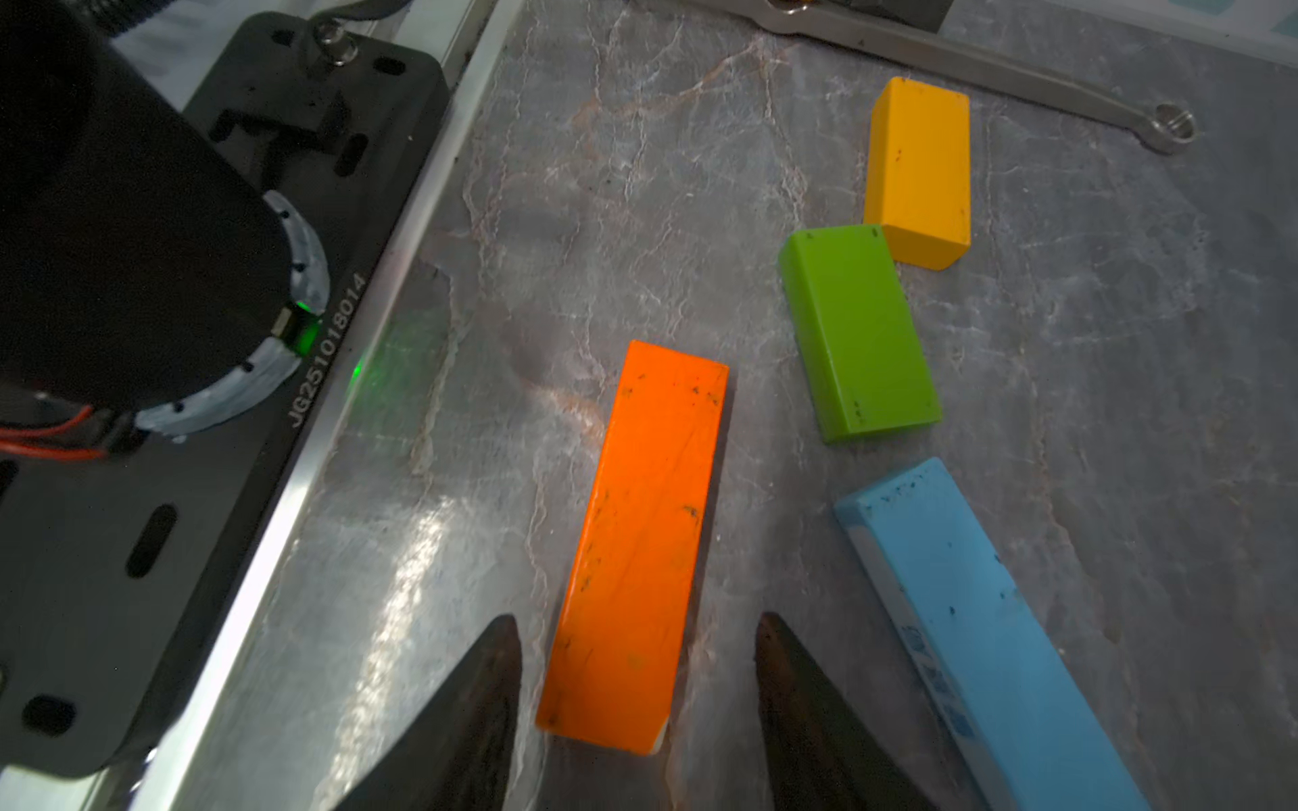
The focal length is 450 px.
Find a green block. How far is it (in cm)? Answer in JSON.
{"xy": [858, 329], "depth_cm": 13.2}
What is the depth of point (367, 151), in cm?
14.1
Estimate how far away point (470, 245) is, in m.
0.15
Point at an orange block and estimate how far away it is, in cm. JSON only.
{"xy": [652, 534], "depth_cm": 11.3}
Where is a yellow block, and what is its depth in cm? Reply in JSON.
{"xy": [919, 163], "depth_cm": 15.1}
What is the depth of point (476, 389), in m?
0.13
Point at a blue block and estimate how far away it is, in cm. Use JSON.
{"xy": [983, 632], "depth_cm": 11.2}
